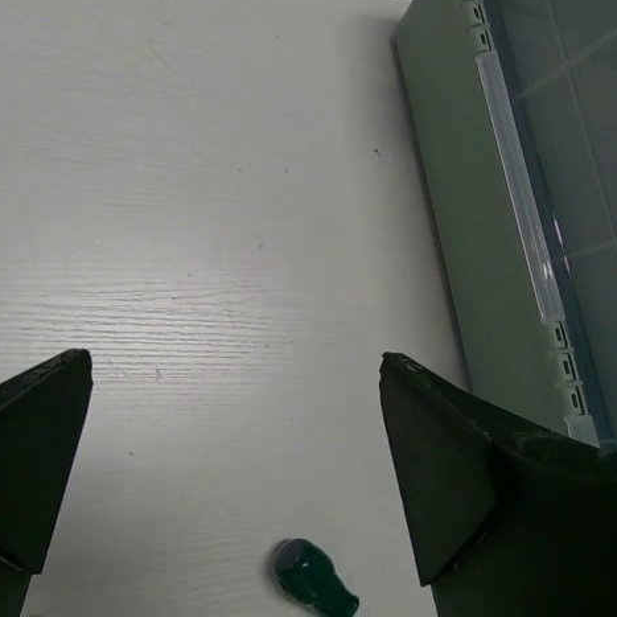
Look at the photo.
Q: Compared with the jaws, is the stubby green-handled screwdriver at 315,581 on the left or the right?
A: right
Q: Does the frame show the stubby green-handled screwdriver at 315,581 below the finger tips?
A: yes
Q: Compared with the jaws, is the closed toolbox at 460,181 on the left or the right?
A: right
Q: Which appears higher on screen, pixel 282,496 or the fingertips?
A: the fingertips
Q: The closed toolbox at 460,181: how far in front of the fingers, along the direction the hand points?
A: 0.233 m
